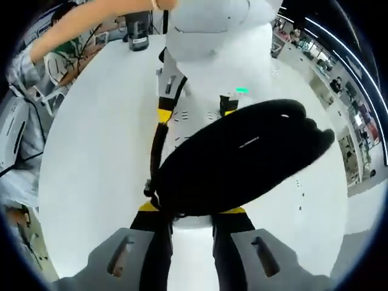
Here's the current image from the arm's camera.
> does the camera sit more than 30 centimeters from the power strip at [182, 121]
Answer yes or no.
No
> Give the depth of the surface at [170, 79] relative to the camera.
12.8 centimeters
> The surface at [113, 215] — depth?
14.5 centimeters
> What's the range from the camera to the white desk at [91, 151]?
17.6 centimeters
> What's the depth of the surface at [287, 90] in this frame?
35.5 centimeters
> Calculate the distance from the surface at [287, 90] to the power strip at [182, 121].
44.3 centimeters
